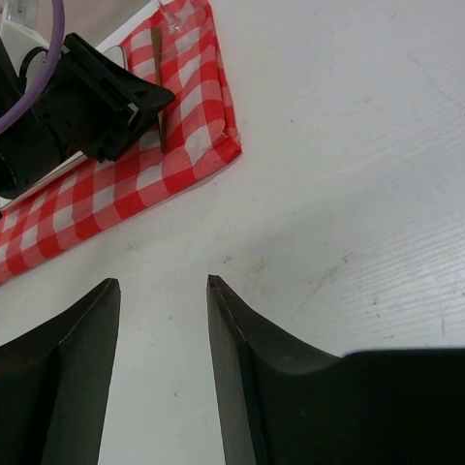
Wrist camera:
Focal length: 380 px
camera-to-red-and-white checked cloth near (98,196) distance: 42.9 cm
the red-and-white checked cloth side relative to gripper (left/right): Left
